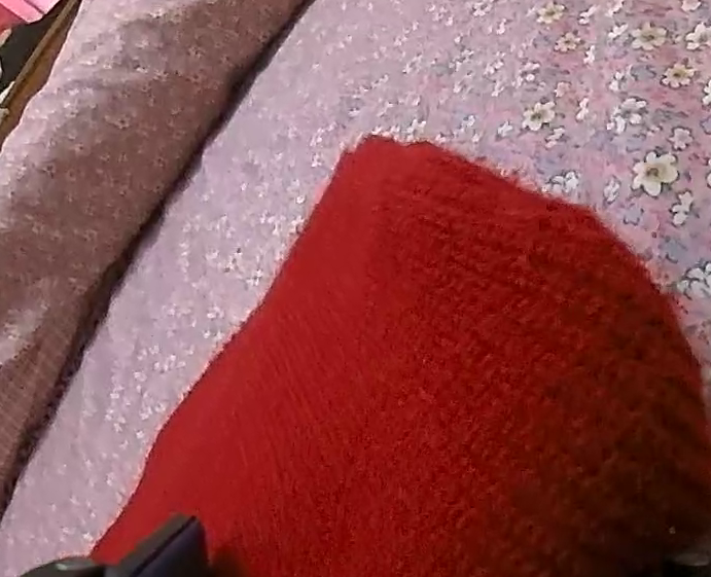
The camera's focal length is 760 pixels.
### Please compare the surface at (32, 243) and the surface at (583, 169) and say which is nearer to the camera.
surface at (583, 169)

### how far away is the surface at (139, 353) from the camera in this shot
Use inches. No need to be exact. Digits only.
19

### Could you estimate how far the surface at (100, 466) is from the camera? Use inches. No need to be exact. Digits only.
17

